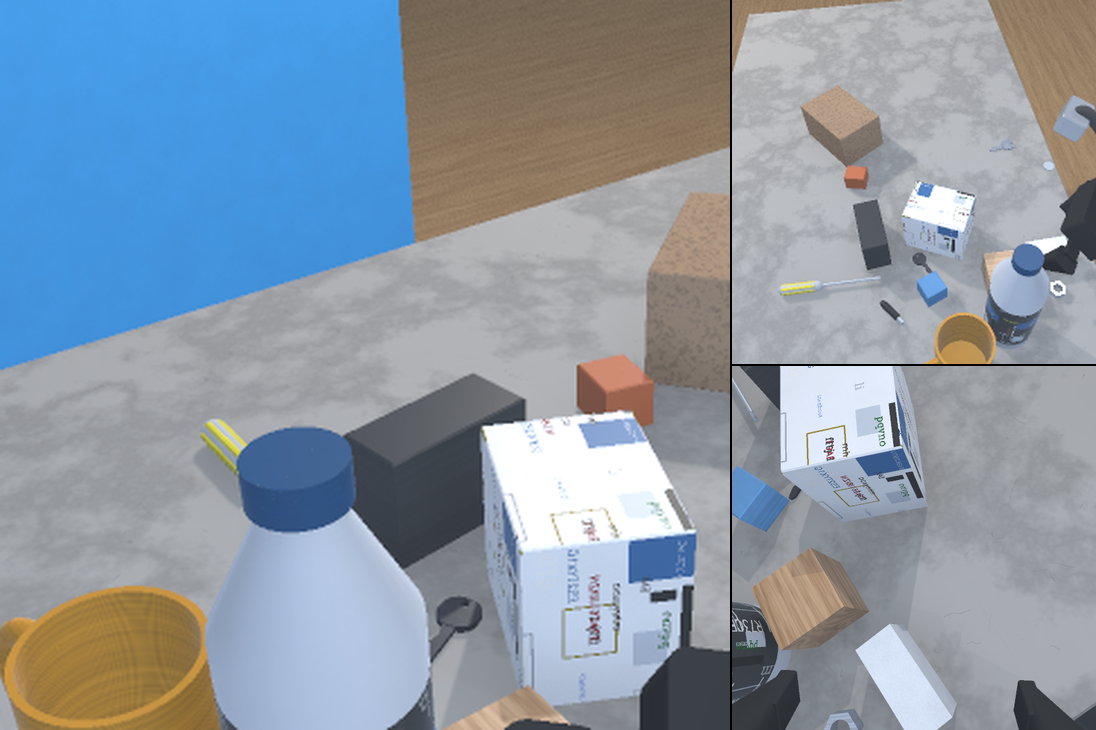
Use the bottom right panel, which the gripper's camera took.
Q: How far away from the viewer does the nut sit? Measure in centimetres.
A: 19.1 cm
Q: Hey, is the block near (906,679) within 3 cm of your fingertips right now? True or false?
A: true
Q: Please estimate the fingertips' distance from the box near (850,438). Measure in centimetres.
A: 12.6 cm
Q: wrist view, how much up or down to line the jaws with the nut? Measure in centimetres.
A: 4.4 cm down
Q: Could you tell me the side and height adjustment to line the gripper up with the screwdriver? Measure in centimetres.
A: 15.3 cm to the left, 14.9 cm up
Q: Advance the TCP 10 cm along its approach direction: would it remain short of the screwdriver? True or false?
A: true
